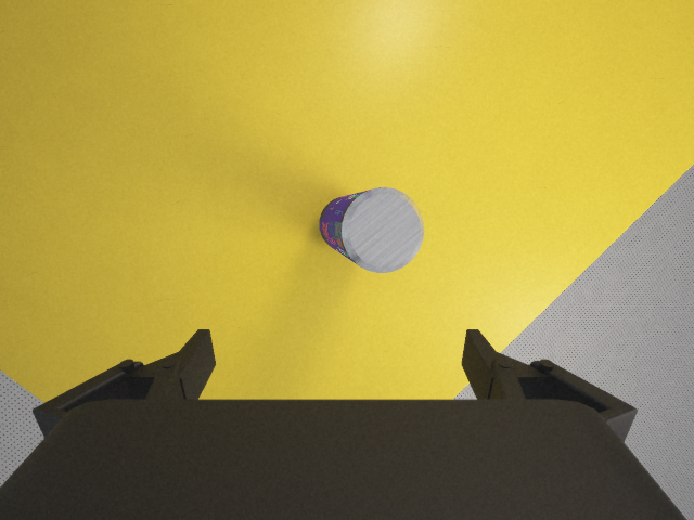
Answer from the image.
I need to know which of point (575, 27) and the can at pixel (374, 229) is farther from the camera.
Point (575, 27).

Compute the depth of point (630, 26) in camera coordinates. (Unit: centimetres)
37.7 cm.

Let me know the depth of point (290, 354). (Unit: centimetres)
35.5 cm.

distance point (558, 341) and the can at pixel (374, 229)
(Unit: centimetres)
158.9 cm.

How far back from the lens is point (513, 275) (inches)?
15.4 in.

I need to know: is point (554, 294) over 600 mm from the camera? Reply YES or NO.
NO.

